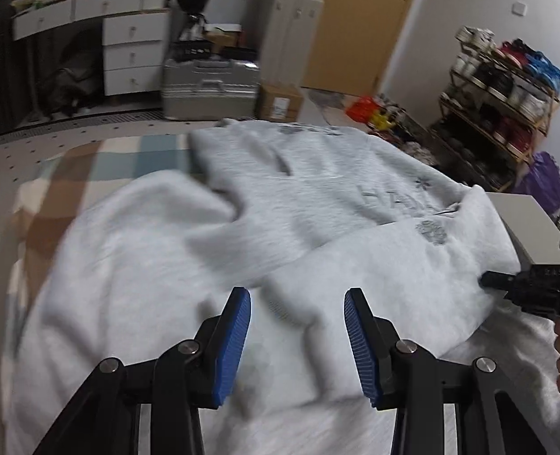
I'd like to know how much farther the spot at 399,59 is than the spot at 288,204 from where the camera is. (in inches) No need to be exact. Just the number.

52

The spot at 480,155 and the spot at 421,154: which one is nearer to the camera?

spot at 480,155

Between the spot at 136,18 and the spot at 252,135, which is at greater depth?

spot at 136,18

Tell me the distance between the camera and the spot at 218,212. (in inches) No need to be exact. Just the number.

8

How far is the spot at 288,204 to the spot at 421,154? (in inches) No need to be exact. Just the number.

51

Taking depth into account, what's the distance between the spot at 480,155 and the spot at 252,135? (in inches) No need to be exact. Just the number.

49

